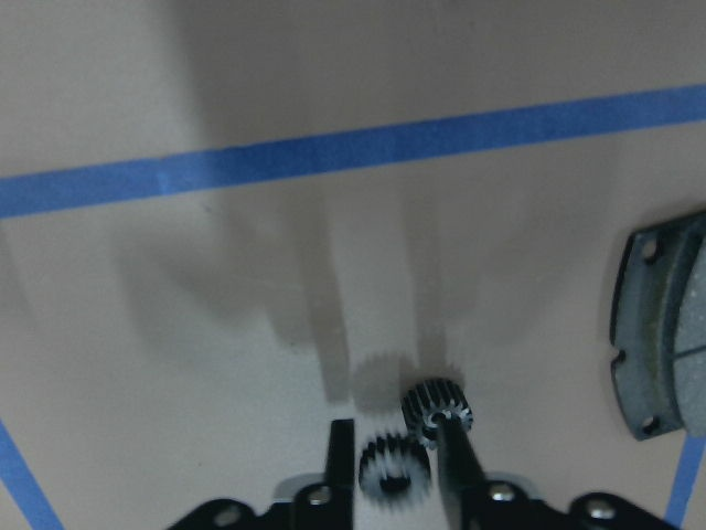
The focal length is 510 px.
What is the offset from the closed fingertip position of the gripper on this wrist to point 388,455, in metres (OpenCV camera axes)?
(-0.002, 0.003, 0.005)

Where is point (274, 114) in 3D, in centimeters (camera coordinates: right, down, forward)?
(-2.0, -3.7, 12.5)

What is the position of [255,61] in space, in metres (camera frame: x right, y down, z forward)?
(-0.023, -0.048, 0.119)

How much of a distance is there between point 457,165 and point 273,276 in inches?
2.33

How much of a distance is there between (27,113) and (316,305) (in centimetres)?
8.6

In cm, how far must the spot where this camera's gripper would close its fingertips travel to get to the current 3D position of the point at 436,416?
1.7

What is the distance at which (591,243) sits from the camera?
154 mm

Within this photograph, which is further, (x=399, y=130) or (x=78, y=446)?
(x=78, y=446)

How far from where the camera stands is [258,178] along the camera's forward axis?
131 mm

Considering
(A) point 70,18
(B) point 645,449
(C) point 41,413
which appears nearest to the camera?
(A) point 70,18

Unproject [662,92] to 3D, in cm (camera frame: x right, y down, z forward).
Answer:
(8.1, -4.6, 13.5)

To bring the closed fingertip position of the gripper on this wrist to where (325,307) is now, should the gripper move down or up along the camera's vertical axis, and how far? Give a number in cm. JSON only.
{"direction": "up", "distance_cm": 4.5}

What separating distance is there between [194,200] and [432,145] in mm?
63

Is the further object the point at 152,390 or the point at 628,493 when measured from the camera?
the point at 628,493

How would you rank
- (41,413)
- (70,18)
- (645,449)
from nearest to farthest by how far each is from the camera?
(70,18) < (41,413) < (645,449)

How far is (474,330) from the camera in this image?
163 mm

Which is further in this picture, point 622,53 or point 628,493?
point 628,493

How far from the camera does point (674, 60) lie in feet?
0.432

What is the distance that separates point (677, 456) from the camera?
0.206m

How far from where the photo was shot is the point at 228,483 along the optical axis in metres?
0.179

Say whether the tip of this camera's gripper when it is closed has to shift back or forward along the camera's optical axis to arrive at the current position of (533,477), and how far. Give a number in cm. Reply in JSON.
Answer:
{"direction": "forward", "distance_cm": 3.9}

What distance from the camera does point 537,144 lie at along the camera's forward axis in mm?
137

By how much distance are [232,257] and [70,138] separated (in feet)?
0.157

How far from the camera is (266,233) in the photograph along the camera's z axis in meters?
0.138

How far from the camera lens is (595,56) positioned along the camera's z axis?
129mm

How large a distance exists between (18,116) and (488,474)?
18.8 cm

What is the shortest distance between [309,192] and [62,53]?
2.49 inches
